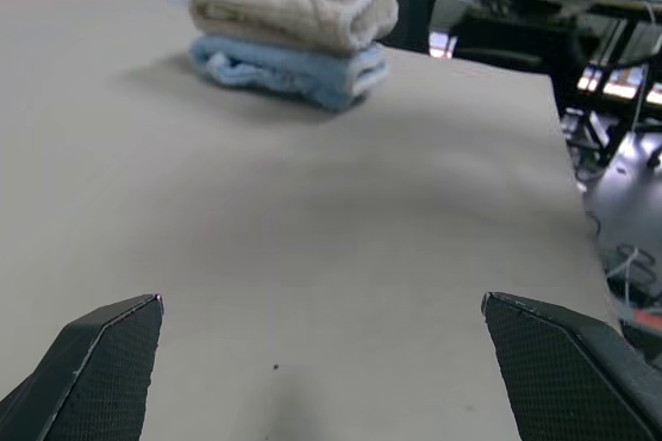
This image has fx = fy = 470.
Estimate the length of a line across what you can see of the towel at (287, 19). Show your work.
Physical size ≈ 17.3 cm
Edges: (192, 19), (397, 19)
Size in pixels = 397 - 192 = 205 px
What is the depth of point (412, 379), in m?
0.169
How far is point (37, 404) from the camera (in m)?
0.061
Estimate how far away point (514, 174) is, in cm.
32.3
